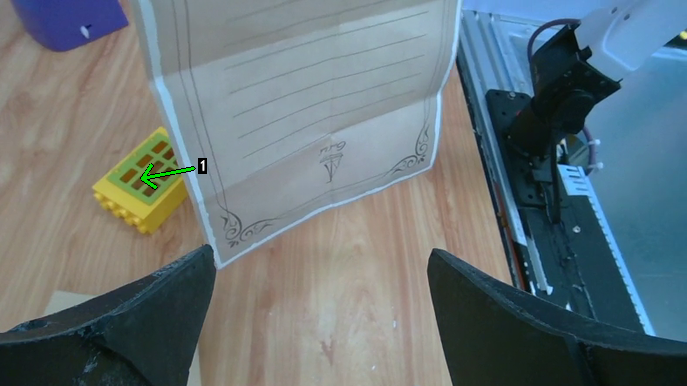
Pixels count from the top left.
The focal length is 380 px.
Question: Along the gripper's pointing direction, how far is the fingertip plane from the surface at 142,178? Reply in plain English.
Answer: The approach-axis offset between the TCP and the surface at 142,178 is 17.7 centimeters.

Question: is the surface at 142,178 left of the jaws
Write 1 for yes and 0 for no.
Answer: 1

